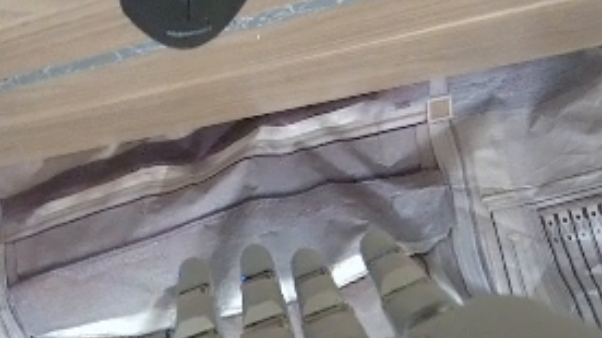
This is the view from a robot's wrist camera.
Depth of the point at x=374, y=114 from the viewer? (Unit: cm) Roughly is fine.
61
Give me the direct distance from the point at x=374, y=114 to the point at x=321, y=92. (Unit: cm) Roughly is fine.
8
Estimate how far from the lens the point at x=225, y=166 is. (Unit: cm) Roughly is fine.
61
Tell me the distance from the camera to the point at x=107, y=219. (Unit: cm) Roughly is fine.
58
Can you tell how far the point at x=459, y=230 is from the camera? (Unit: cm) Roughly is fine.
56
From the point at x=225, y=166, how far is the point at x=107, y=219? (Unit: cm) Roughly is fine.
16
